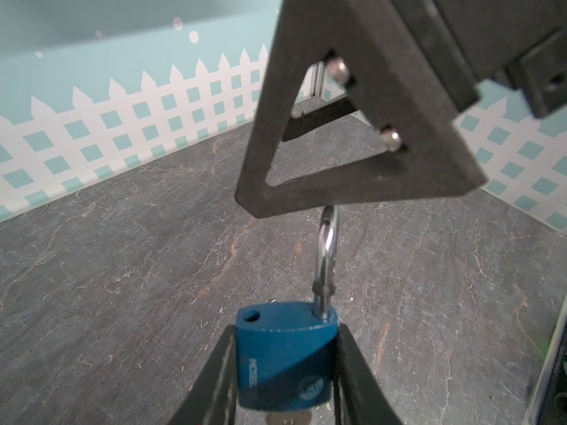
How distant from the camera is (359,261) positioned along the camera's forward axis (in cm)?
40.6

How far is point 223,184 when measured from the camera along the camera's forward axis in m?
0.504

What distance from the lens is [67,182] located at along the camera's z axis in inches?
19.35

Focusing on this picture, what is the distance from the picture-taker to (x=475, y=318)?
0.356 meters

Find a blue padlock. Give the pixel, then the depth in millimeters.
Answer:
(280,360), 86 millimeters

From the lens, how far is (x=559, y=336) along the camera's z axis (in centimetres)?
34.5

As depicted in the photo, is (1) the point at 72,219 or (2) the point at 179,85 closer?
(1) the point at 72,219

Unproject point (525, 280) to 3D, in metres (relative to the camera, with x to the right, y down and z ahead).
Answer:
(0.401, 0.105, 0.397)

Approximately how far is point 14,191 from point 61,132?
0.137 m

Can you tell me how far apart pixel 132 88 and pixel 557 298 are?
83.2cm

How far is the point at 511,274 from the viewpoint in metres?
0.403

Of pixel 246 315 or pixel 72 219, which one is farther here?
pixel 72 219

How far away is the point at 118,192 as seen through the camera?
0.476 meters

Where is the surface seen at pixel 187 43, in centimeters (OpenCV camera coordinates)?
(-20.4, -33.7, 49.3)

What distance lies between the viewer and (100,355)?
1.008ft

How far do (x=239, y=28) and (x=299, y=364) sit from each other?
0.654 meters

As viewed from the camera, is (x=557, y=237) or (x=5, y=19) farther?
(x=557, y=237)

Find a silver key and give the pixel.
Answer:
[288,419]

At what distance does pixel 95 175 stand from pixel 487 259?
79.2 cm
